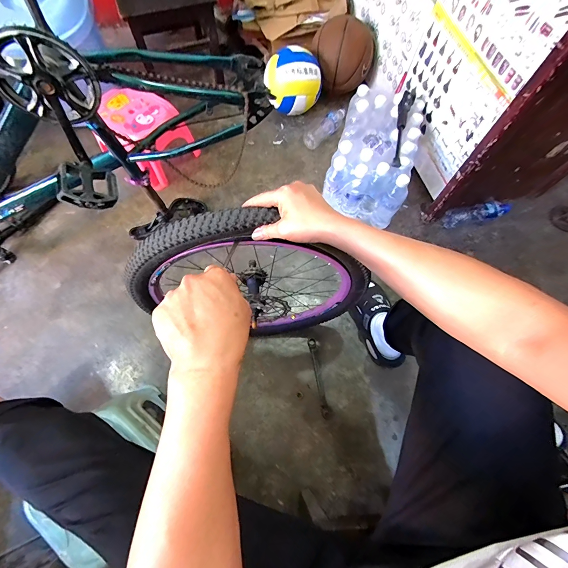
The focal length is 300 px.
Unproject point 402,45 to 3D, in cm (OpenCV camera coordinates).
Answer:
(37.6, -75.6, 95.5)

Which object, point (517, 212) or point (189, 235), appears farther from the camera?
point (517, 212)

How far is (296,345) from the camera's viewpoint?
0.860m

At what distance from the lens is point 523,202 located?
1026mm

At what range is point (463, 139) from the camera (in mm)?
843

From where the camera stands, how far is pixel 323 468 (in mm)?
740

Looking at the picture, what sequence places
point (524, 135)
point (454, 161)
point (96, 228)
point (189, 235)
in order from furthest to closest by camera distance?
1. point (96, 228)
2. point (454, 161)
3. point (524, 135)
4. point (189, 235)

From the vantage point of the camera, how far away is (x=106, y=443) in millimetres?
514

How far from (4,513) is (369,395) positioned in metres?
0.923

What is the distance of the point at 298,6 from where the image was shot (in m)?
1.114

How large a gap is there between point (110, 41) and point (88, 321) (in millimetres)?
1282

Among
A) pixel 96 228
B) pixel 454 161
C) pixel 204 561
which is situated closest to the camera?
pixel 204 561

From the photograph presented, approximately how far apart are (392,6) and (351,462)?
54.24 inches

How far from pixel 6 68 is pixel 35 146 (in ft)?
2.761

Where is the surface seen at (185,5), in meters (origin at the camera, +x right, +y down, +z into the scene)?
(-0.326, -0.918, 1.006)

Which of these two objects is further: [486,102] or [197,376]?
[486,102]

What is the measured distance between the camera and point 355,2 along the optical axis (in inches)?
45.11

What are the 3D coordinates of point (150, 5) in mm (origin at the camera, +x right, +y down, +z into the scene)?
(-454, -948, 1039)

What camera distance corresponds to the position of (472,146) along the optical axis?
32.26 inches

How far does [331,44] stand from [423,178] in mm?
560

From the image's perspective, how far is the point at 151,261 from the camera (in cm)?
49.0

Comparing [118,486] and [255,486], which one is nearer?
[118,486]

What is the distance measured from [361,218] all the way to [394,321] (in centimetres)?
45.2
